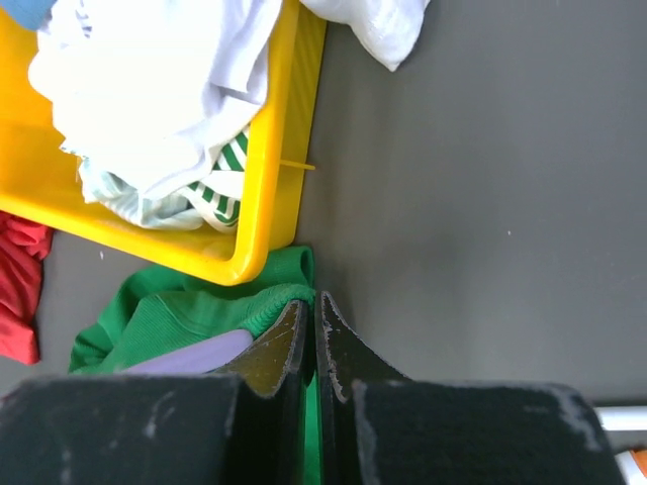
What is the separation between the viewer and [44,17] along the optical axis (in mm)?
236

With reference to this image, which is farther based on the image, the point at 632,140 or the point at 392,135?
the point at 392,135

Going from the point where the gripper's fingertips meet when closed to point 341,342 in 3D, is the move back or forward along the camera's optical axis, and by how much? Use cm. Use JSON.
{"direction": "back", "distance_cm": 5.4}

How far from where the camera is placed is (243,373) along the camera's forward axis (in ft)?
0.250

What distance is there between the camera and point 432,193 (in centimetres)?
20.3

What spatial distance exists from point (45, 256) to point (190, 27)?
32.3 centimetres

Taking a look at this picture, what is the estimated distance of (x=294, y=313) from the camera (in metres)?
0.117

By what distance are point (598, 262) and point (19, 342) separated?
48.1cm

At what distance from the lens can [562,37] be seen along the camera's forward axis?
172 mm

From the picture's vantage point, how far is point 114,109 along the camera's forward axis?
7.10 inches

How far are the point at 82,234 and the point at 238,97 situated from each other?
0.147 metres

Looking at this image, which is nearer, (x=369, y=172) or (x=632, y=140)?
(x=632, y=140)

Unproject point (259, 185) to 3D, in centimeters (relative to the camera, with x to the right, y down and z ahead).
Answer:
(-2.9, -2.7, 17.8)

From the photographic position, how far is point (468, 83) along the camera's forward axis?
0.627 feet

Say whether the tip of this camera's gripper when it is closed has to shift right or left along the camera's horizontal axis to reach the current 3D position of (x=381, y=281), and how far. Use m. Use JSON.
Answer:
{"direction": "right", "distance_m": 0.036}

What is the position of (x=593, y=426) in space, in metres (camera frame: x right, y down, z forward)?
(0.022, 0.015, 0.032)

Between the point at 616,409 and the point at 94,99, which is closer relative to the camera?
the point at 616,409

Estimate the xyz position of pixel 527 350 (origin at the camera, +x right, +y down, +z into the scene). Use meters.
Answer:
(0.098, 0.050, 0.189)

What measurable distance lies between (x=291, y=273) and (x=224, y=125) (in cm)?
9.1

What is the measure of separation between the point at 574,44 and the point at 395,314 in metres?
0.151

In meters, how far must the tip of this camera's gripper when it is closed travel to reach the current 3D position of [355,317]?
0.085

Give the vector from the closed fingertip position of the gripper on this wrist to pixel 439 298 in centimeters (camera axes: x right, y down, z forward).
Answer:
(6.4, 0.7, 5.7)

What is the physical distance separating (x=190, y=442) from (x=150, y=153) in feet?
0.550

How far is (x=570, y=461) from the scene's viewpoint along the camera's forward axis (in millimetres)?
29

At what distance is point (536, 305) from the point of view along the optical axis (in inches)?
7.32
